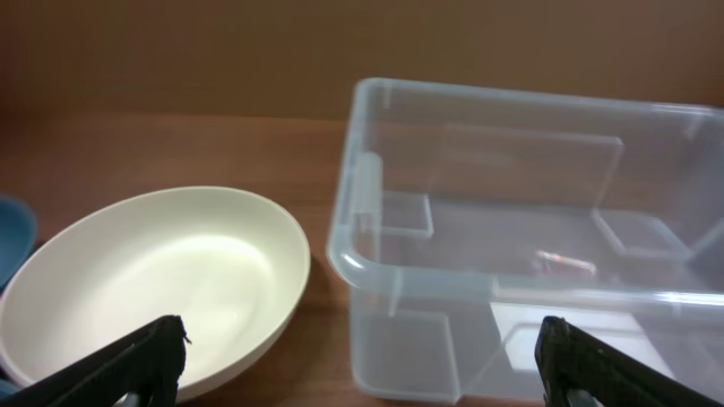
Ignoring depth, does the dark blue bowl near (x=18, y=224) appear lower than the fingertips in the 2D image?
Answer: no
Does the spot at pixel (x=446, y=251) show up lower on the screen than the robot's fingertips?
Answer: no
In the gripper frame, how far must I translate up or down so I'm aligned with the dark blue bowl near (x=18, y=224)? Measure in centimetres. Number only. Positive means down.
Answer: 7.7
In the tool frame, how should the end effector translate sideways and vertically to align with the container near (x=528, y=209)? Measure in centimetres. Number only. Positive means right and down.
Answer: (19.7, 12.5)
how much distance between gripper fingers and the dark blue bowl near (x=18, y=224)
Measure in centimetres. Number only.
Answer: 35.7
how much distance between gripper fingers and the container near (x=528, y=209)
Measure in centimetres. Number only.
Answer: 39.4
